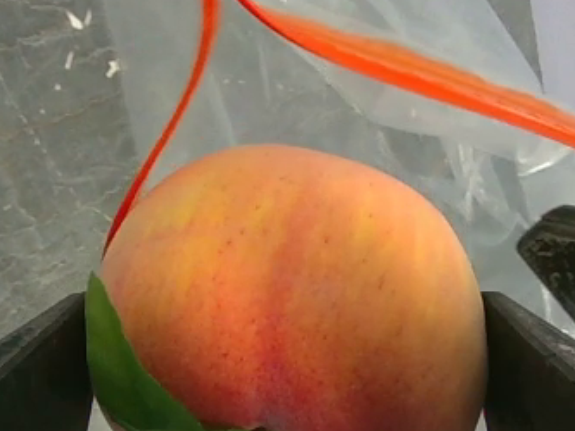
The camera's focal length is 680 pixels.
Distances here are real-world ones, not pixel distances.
Going straight from the spot at pixel x=434, y=421 to the spot at pixel x=534, y=416 covers 1.7 centimeters.
Between the spot at pixel x=275, y=68 and the spot at pixel x=434, y=421, the object deeper in the scene is the spot at pixel x=275, y=68.
The spot at pixel x=7, y=142 lies at a distance from the spot at pixel x=275, y=68 of about 15.9 centimeters.
The spot at pixel x=270, y=106 sits 36.2 centimeters from the camera.
As far as I can tell, the spot at pixel x=21, y=354 is 10.7 centimeters from the camera.
The vector from the spot at pixel x=21, y=354 to the spot at pixel x=270, y=106 has a length of 26.9 centimeters.
The z-distance from the camera to the spot at pixel x=7, y=142 is 25.4 centimeters.
The spot at pixel x=534, y=416 has a depth from the camera of 11.0 centimeters.
